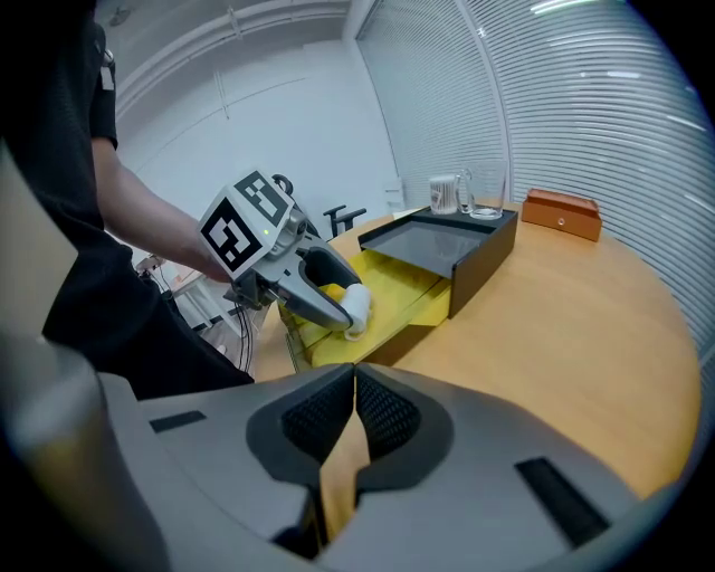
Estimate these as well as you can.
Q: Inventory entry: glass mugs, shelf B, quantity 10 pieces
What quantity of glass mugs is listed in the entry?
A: 10 pieces
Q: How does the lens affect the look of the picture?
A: Fisheye distortion with dark corners
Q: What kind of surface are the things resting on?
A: They are on a light wooden table with a rounded edge.
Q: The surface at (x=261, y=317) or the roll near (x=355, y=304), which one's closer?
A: Pretty sure it's the roll near (x=355, y=304).
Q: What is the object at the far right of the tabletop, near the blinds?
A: It is a small orange-brown box.
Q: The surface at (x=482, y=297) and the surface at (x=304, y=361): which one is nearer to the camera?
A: The nearer one is the surface at (x=304, y=361).
